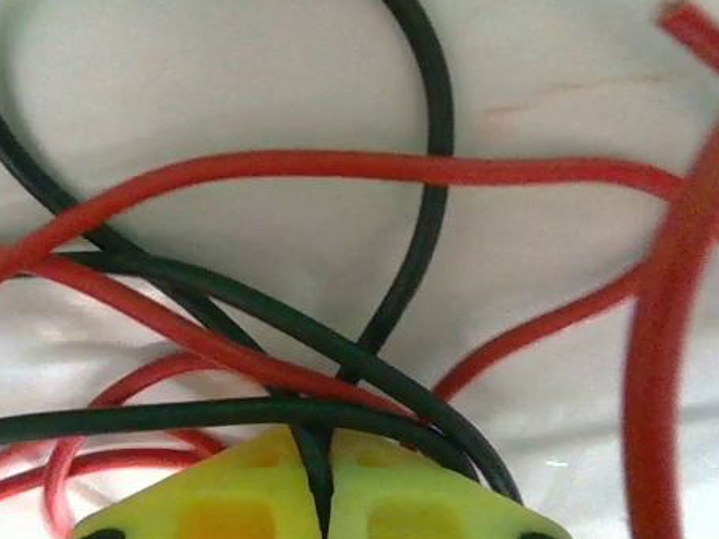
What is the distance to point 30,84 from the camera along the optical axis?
72 millimetres

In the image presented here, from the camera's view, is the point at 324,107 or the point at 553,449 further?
the point at 553,449

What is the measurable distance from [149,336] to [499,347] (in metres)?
0.051

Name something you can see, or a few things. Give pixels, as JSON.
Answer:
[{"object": "black cable", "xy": [313, 457]}]

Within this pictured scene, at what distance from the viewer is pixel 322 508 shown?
7.1 centimetres

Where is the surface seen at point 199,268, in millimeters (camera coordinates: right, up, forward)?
(-22, 0, 83)

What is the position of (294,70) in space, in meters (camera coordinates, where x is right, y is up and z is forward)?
(-0.008, 0.024, 0.073)

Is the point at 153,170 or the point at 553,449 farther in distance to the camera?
the point at 553,449

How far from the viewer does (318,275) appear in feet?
0.286

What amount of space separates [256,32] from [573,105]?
0.039 metres

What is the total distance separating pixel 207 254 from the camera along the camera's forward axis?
0.085m

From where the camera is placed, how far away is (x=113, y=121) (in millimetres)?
75

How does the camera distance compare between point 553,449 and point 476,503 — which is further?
point 553,449

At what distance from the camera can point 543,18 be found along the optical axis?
0.072m

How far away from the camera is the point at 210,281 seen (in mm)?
82

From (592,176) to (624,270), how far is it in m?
0.017

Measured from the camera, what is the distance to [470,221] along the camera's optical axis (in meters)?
0.084

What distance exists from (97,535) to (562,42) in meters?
0.074
